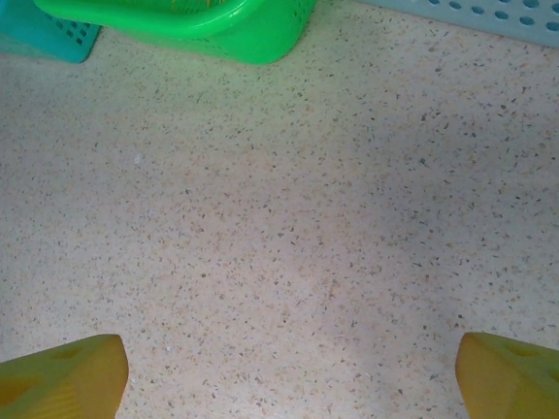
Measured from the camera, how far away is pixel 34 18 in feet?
1.17

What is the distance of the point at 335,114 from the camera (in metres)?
0.28

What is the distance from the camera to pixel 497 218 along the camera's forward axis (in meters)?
0.22

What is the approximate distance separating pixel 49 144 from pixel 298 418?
1.253ft

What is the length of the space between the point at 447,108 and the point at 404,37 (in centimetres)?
6.8

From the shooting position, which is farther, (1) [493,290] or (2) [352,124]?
(2) [352,124]

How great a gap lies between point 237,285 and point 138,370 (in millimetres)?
109

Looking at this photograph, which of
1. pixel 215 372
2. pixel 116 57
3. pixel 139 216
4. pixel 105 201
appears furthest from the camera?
pixel 116 57

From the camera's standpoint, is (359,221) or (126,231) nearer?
(359,221)

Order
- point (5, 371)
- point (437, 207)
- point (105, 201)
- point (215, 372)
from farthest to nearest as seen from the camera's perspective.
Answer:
1. point (105, 201)
2. point (215, 372)
3. point (437, 207)
4. point (5, 371)

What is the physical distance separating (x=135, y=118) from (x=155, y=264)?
5.93 inches

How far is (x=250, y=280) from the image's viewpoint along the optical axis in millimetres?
280

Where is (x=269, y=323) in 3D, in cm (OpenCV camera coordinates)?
(-0.7, 8.0, 26.5)

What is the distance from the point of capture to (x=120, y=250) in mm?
339

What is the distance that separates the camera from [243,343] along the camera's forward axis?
0.885 ft

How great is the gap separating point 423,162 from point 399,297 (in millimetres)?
89

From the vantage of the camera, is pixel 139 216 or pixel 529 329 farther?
pixel 139 216

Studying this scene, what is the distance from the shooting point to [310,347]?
0.819 feet

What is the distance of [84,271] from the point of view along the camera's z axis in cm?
35.1

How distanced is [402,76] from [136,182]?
245 mm

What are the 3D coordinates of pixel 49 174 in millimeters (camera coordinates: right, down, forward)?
(-247, -38, 409)

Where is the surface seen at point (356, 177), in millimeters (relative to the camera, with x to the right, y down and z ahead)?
(54, -22, 266)

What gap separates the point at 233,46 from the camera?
0.28m
